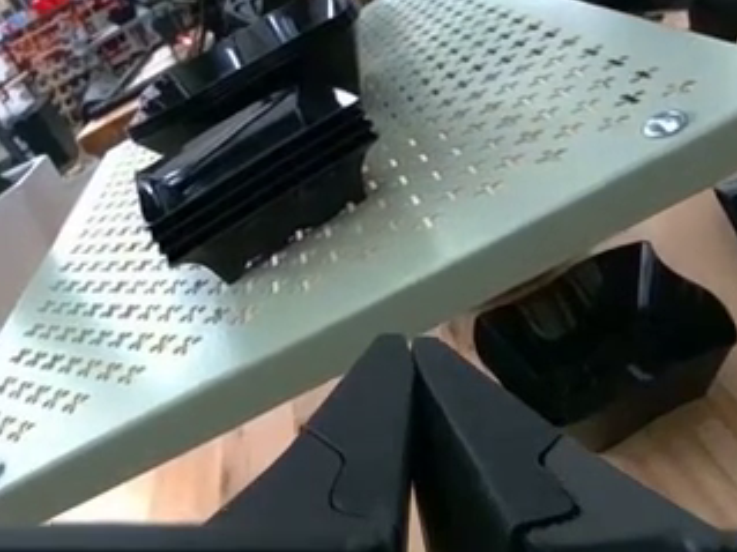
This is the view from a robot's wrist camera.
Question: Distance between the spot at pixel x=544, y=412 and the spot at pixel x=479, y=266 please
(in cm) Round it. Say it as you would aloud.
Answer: seventeen centimetres

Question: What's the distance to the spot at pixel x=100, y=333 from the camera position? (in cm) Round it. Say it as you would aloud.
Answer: twenty-three centimetres

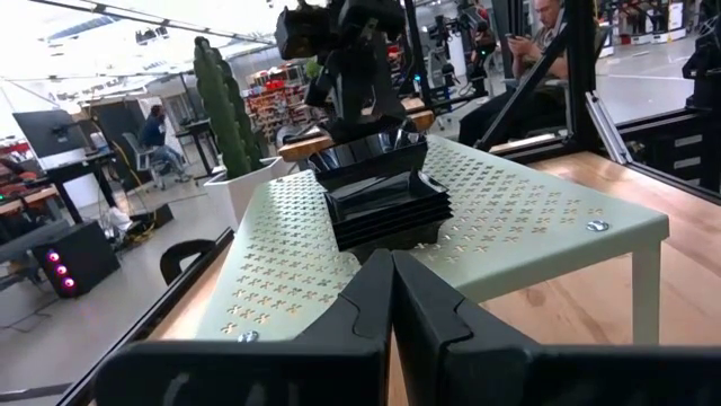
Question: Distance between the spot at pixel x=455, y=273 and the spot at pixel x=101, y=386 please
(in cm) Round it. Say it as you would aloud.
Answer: sixteen centimetres

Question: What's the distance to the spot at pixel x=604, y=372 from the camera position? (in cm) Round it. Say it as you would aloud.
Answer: four centimetres

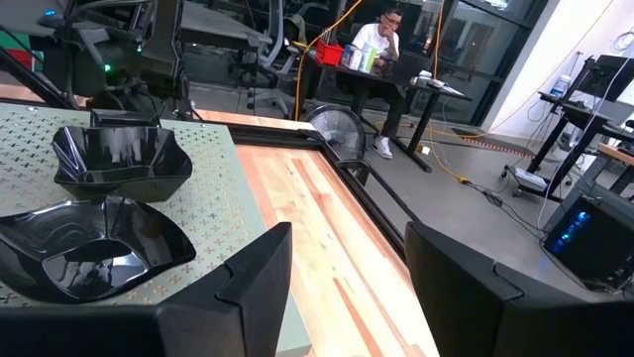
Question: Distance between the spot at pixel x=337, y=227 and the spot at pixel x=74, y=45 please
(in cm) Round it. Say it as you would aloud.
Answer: forty-three centimetres

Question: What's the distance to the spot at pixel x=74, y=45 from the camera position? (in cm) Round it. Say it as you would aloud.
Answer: thirty-four centimetres

